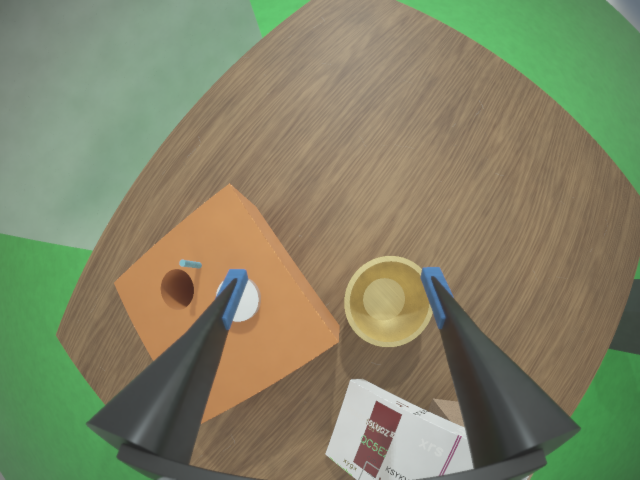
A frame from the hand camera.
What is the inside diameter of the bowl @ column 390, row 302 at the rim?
Around 7 centimetres
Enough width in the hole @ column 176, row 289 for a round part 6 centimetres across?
No
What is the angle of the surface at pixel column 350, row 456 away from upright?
Around 43 degrees
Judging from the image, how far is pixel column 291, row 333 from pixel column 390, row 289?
Around 12 centimetres
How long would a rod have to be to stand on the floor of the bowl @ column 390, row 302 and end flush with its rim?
Around 4 centimetres
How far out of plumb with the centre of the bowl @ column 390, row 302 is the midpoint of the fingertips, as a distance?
Around 5 centimetres
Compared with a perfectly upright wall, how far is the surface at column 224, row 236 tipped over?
Around 90 degrees
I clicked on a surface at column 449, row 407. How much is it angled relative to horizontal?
Around 90 degrees
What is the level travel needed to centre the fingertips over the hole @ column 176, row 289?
Around 13 centimetres
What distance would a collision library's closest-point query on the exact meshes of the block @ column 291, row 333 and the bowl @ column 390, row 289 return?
Around 1 centimetre
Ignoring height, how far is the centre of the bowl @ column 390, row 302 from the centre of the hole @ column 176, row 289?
Around 18 centimetres
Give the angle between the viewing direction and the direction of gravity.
Around 9 degrees
